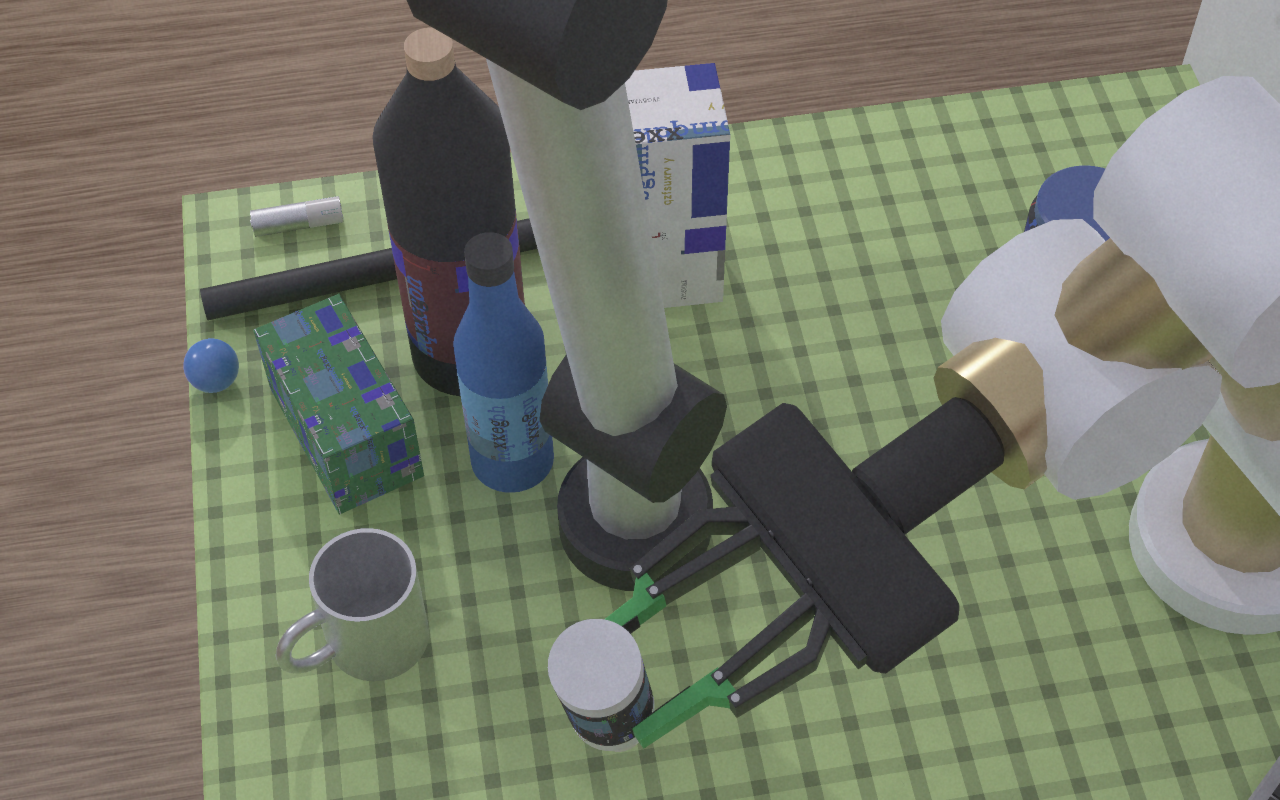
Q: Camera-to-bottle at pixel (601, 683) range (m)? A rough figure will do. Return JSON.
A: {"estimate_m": 0.9}
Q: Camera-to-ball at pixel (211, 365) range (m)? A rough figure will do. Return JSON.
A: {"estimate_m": 1.3}
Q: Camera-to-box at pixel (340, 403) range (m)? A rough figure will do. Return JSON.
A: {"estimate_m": 1.3}
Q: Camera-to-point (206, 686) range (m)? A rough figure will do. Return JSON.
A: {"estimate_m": 1.2}
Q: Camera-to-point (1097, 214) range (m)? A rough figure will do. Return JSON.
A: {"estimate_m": 1.0}
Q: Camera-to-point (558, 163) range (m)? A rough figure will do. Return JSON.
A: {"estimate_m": 0.9}
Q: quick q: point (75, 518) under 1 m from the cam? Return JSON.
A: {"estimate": false}
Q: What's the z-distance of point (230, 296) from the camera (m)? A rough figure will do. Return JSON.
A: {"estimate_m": 1.4}
